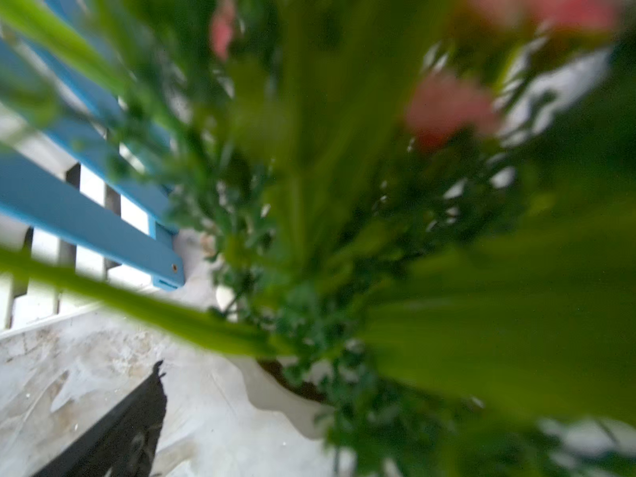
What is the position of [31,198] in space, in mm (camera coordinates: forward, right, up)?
(82, -97, 12)

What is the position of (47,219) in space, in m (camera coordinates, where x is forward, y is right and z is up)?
(0.087, -0.097, 0.006)

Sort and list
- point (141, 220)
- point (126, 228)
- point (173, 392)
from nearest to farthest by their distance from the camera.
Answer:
point (126, 228) → point (173, 392) → point (141, 220)

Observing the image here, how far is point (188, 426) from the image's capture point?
0.149 meters

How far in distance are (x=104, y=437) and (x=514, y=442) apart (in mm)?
97

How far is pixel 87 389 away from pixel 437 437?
19.8 cm

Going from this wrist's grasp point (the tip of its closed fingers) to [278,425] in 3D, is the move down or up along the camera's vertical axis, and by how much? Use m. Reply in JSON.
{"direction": "down", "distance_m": 0.048}

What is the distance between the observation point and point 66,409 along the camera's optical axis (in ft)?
0.497

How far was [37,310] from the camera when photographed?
0.512 ft

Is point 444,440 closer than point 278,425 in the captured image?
Yes

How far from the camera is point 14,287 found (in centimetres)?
16.0

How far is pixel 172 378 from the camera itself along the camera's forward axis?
15.8cm

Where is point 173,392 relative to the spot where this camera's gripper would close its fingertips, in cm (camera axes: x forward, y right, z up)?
(6.0, -8.0, -3.7)

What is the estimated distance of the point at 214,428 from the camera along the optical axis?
0.149 m

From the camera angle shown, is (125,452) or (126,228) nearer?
(125,452)

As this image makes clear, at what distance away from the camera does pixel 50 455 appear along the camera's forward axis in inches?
5.66

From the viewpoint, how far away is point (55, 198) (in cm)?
9.2

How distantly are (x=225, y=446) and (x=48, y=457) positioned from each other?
106 mm

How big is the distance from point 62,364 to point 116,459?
0.485 feet

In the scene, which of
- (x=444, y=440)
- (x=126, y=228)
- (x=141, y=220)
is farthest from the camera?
(x=141, y=220)

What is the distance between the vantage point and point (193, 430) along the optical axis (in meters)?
0.149

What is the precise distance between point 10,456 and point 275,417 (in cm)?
15.9

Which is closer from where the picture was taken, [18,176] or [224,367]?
[18,176]

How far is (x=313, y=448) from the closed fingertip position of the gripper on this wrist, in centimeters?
7.6

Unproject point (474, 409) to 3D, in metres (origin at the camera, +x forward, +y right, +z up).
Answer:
(0.066, 0.036, -0.037)

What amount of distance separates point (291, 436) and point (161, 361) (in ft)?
0.294

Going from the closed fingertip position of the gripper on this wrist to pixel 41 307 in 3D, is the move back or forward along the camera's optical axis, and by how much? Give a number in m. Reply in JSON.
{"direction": "forward", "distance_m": 0.062}
